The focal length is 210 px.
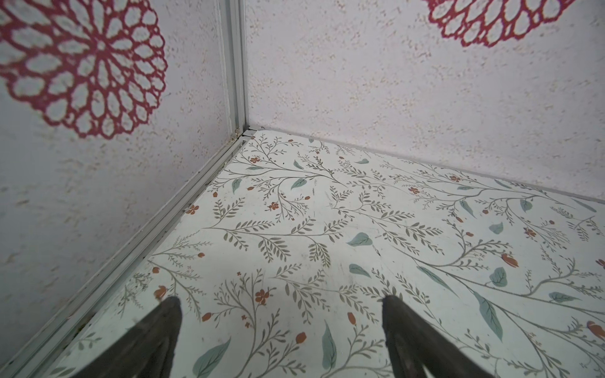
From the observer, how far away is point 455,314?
0.20 meters

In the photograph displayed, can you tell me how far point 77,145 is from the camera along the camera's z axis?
21.3cm

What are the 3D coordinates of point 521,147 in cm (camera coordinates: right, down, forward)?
(41.8, -6.5, 36.9)

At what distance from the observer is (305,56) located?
390 mm

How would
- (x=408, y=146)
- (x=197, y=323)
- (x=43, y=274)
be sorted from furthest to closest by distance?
1. (x=408, y=146)
2. (x=43, y=274)
3. (x=197, y=323)

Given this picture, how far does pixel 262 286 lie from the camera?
21.3 centimetres

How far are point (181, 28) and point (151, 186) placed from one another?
217 millimetres

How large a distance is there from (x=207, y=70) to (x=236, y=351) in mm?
392

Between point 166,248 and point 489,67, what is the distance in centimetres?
51.4

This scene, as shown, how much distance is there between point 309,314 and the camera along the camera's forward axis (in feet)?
0.65

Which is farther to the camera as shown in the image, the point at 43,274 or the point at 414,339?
the point at 43,274

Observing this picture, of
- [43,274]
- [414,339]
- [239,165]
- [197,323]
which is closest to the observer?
[414,339]

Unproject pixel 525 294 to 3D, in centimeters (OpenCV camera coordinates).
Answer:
(25.3, 10.5, 22.0)

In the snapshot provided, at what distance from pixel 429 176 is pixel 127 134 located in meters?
0.46

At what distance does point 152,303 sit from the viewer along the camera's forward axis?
0.20m

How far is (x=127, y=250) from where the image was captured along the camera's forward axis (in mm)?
286

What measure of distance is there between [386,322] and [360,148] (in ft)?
1.30

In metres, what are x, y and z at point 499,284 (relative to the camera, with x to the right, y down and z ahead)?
(0.233, 0.098, 0.227)

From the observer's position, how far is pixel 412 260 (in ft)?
0.80

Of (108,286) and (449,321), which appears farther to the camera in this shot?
(108,286)

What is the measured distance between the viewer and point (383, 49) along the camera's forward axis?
1.146ft

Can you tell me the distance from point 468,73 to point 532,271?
0.901ft
